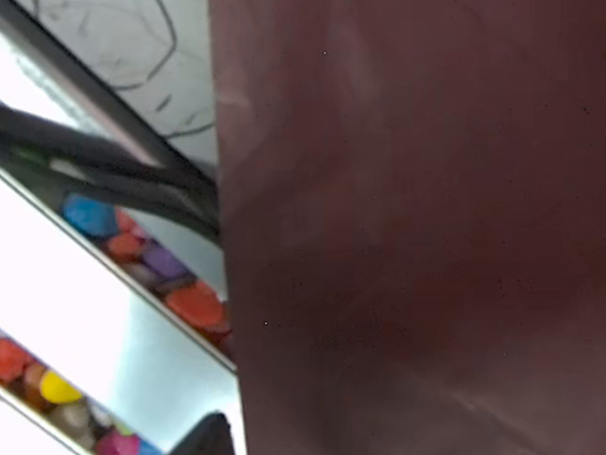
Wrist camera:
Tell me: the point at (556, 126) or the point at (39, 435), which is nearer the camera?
The point at (556, 126).
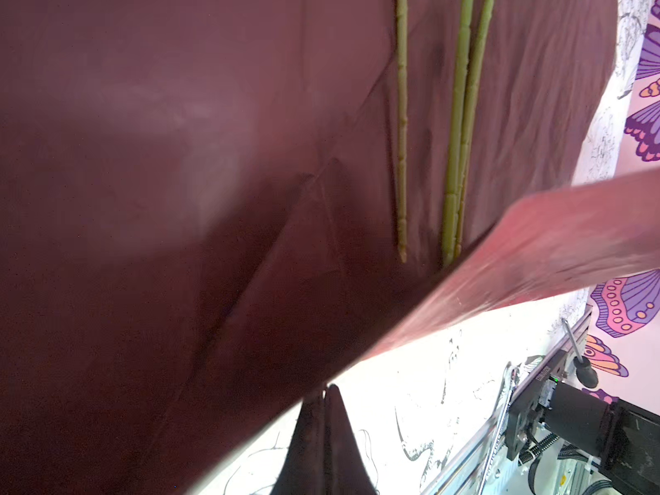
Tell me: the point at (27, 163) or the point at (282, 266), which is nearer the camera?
The point at (27, 163).
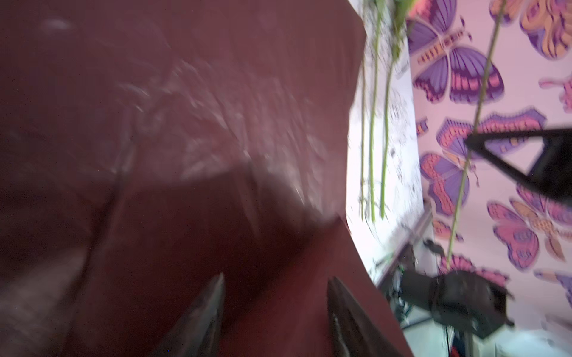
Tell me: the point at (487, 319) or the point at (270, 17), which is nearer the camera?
The point at (270, 17).
